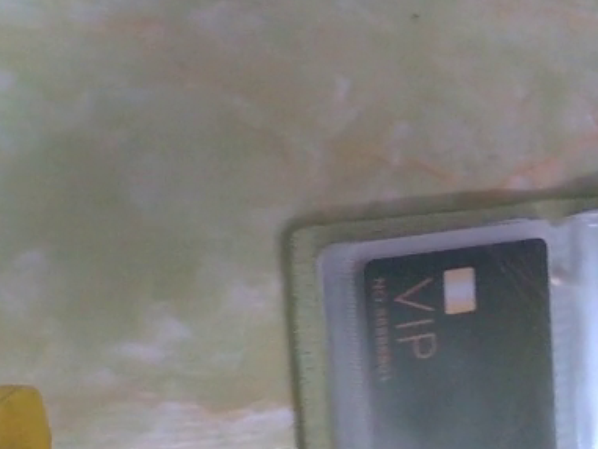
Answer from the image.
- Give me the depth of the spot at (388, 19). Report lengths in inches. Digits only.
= 6
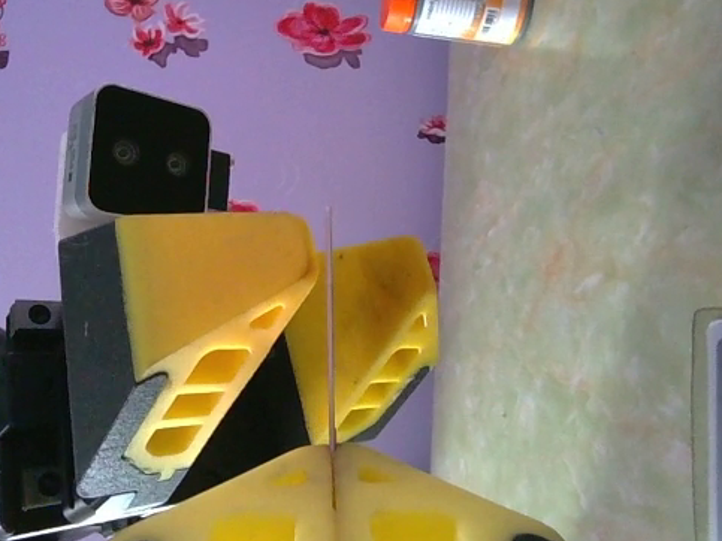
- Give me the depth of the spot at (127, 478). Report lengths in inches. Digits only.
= 5
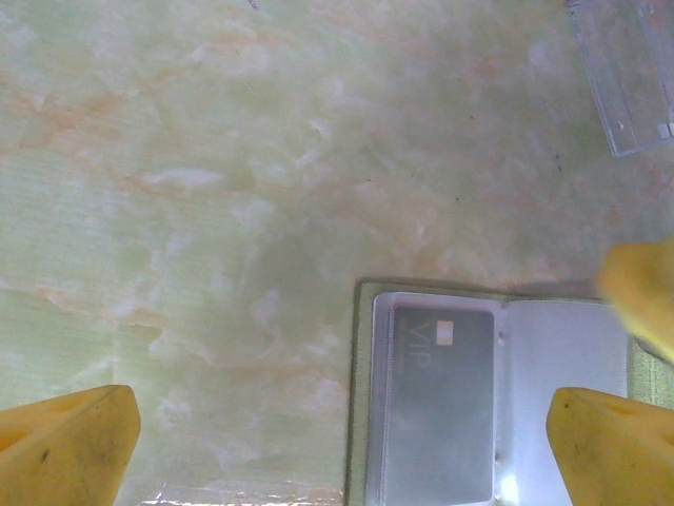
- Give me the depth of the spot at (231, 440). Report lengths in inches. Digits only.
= 6
